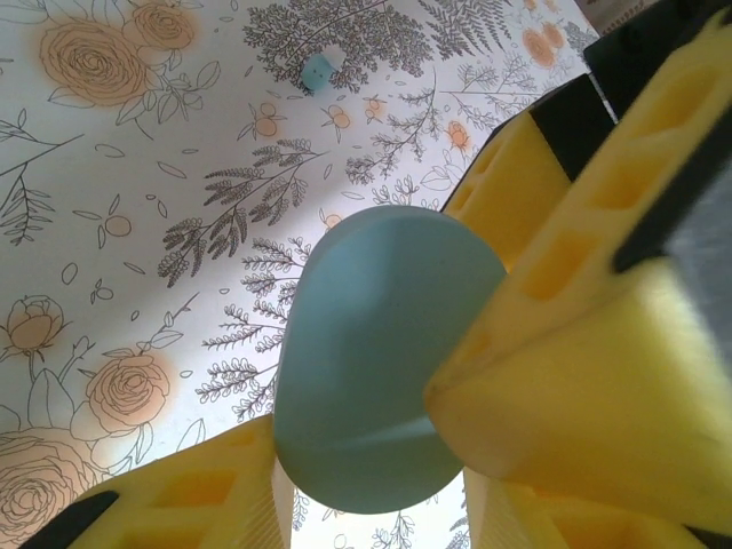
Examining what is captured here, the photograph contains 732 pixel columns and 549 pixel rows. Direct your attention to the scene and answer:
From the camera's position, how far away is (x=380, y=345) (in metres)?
0.07

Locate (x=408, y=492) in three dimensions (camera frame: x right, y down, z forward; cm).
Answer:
(0.8, 4.2, 8.7)

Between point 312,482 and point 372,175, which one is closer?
point 312,482

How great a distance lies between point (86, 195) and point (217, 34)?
11.4 cm

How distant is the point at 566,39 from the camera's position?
1.452ft

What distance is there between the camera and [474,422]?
2.38 inches

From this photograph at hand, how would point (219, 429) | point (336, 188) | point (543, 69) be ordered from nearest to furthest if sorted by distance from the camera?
point (219, 429) < point (336, 188) < point (543, 69)

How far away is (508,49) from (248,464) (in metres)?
0.40

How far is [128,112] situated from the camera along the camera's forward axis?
195 millimetres

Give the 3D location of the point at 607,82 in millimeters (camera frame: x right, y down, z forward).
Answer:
(55, -44, 102)

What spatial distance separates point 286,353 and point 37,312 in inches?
5.18

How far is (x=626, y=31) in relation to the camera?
9.3 centimetres

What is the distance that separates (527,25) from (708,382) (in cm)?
45.5

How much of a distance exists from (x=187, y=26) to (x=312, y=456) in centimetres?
22.9

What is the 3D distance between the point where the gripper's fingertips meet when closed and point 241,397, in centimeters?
10.6

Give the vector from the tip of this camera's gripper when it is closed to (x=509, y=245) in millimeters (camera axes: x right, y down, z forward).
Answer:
(31, -41, 10)

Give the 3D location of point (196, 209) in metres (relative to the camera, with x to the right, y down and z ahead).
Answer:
(-0.077, -0.029, 0.197)

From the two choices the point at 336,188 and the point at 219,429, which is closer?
the point at 219,429

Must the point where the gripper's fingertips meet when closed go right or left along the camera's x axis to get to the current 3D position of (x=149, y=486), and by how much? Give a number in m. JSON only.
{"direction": "left", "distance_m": 0.034}

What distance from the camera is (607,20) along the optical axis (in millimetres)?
525

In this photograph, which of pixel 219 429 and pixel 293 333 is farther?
pixel 219 429

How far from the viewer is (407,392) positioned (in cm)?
7.8

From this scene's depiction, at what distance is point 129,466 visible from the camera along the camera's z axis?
0.16 meters

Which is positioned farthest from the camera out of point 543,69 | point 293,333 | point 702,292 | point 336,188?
point 543,69

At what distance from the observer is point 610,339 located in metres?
0.04

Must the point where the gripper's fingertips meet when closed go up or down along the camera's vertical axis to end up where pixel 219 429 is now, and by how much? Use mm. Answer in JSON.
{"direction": "down", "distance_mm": 26}

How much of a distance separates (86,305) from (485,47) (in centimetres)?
34.2
